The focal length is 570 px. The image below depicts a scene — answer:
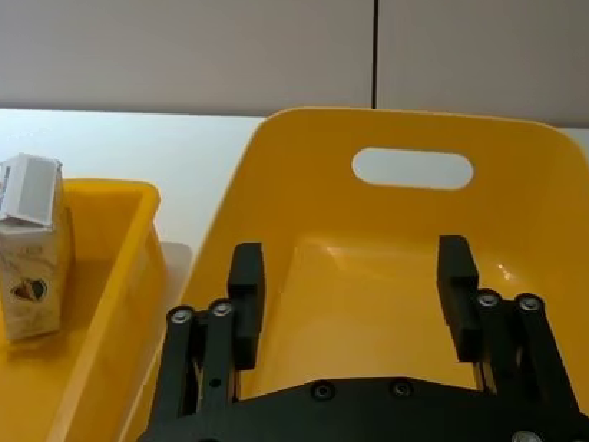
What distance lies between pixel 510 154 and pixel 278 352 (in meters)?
0.201

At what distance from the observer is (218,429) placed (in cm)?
11.8

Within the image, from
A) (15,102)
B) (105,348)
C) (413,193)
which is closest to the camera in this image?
(105,348)

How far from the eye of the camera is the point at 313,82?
0.535m

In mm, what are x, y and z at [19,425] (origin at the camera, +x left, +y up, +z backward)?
(163, -121, -353)

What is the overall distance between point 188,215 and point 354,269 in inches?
5.83

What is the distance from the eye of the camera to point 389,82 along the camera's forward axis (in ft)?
1.716

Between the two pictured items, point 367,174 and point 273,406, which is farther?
point 367,174

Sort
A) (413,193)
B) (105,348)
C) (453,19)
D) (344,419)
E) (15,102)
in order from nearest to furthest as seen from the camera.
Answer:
1. (344,419)
2. (105,348)
3. (413,193)
4. (453,19)
5. (15,102)

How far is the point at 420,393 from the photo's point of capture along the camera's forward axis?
0.120 meters

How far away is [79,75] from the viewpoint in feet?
1.838

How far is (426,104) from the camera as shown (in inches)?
21.07

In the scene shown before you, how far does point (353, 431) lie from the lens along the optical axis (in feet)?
0.372

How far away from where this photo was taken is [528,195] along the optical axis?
0.377 metres

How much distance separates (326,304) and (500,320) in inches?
9.99

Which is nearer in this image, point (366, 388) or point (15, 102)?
point (366, 388)

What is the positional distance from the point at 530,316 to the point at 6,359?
1.143 feet

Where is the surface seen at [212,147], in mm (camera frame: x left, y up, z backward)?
(76, 70, -533)

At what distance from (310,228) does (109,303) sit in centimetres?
16.3

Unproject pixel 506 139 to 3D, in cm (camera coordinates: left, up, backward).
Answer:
(-13.9, 5.3, -35.7)

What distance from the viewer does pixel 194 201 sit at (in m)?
0.486

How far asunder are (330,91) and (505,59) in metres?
0.164

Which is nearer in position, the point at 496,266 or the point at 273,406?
the point at 273,406
